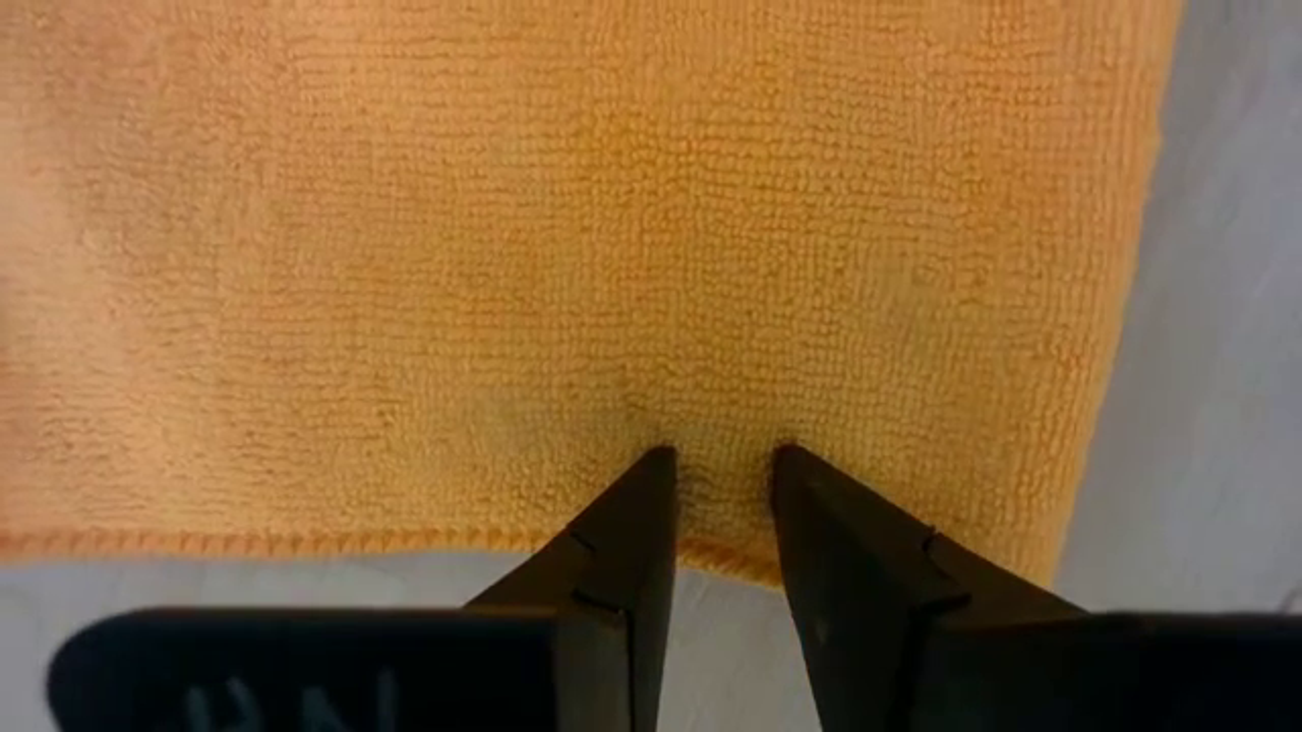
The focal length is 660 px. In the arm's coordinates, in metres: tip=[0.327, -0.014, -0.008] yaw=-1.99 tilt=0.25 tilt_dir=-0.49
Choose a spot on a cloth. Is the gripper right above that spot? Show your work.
Cloth: pixel (440, 251)
Where the gripper would land: (717, 486)
Error right in the image ≈ -0.044 m
Error up in the image ≈ 0.038 m
Image right, in the arm's axes = (cos(yaw), sin(yaw)) = (cos(-1.99), sin(-1.99)) = (-0.407, -0.913)
Image up, in the arm's axes = (-sin(yaw), cos(yaw)) = (0.913, -0.407)
Move = error right · image right + error up · image up = -0.044 · (-0.407, -0.913) + 0.038 · (0.913, -0.407) = (0.053, 0.025) m
New position = tip + move = (0.327, -0.014) + (0.053, 0.025) = (0.380, 0.011) m
Length of the move = √(0.053² + 0.025²) = 0.059 m
Lined up (within 0.02 m)? 0.059 ≥ 0.02, so no
